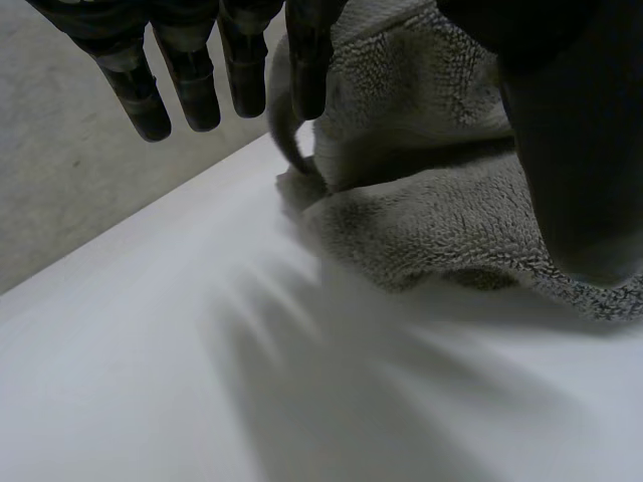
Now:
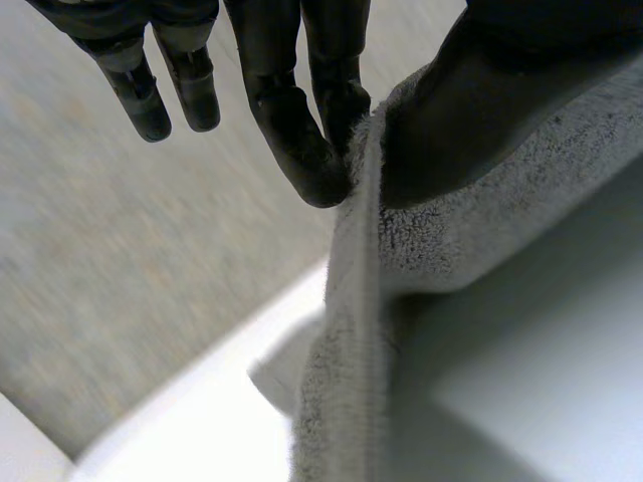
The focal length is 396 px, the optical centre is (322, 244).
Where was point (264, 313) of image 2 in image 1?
[121, 227]
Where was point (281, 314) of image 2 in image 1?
[137, 231]
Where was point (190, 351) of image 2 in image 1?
[28, 263]
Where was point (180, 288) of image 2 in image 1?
[12, 190]
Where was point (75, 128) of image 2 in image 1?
out of view
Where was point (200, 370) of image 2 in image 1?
[37, 284]
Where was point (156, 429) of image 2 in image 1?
out of view
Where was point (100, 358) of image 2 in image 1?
out of view
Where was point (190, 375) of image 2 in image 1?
[25, 289]
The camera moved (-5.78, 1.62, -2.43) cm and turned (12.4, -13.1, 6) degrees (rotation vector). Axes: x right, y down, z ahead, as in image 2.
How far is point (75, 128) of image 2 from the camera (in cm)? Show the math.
Same point in image 1: out of view, so can't triangulate
Depth by eye ≈ 57.1 cm
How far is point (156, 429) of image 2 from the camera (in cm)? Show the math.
Same point in image 1: out of view, so can't triangulate
Depth by eye ≈ 50.0 cm
